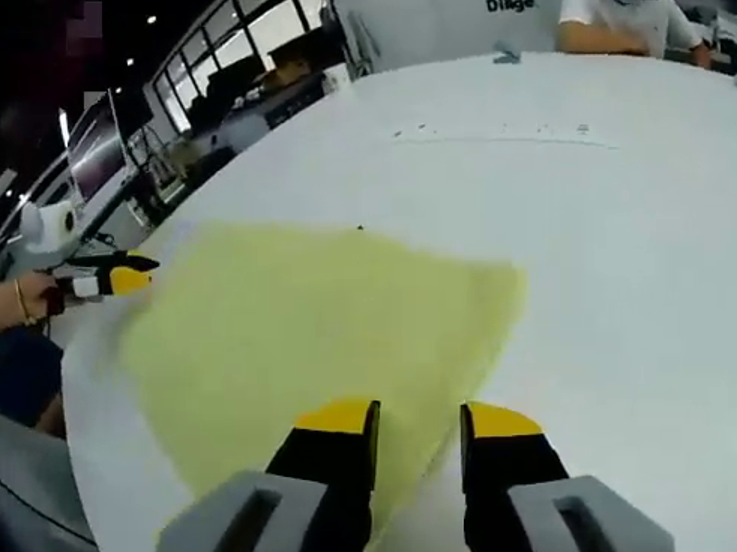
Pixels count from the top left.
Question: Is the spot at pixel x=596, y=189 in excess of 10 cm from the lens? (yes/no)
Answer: Yes

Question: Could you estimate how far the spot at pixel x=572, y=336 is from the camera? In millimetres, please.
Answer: 132

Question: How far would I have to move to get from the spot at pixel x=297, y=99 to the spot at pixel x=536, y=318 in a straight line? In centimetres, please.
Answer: 237.5

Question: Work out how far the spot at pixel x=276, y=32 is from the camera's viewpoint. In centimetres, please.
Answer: 297.5

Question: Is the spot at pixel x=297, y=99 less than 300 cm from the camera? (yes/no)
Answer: Yes

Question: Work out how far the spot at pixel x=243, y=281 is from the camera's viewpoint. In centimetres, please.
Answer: 27.0

